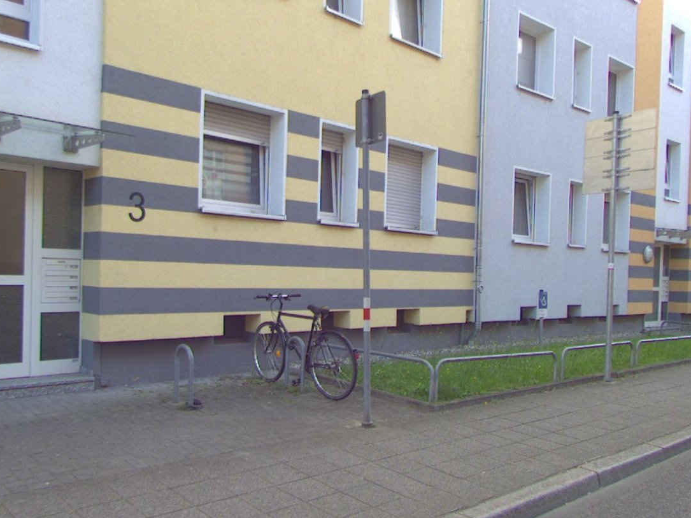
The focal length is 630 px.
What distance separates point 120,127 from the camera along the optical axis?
21.2 ft

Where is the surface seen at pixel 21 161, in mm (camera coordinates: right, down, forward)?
(-3277, -956, 6201)

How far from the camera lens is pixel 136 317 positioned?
6633 mm

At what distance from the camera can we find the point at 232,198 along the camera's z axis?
26.3 feet

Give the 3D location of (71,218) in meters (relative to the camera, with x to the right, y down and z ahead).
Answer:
(-2.94, -0.42, 6.60)

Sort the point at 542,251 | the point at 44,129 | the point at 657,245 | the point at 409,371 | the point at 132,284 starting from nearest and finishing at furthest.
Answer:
1. the point at 44,129
2. the point at 132,284
3. the point at 409,371
4. the point at 542,251
5. the point at 657,245

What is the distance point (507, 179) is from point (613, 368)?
4153 millimetres

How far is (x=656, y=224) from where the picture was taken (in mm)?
15802

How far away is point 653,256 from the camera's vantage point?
1555 cm

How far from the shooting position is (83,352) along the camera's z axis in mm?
6632

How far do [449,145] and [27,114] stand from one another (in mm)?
6695

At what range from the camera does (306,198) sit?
27.4 feet

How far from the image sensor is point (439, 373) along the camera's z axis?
7580 millimetres

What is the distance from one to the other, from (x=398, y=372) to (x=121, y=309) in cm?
328

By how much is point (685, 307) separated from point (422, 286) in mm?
10624

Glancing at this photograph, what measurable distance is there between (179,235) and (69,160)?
139 cm

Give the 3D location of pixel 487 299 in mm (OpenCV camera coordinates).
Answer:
(2488, 700, 11395)

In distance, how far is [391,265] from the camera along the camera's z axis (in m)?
9.60

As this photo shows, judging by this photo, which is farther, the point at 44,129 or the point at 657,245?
the point at 657,245

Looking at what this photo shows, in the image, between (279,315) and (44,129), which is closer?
(44,129)

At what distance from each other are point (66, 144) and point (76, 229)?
0.95m

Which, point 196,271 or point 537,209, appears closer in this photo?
point 196,271

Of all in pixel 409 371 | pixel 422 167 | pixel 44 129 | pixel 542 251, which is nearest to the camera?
pixel 44 129
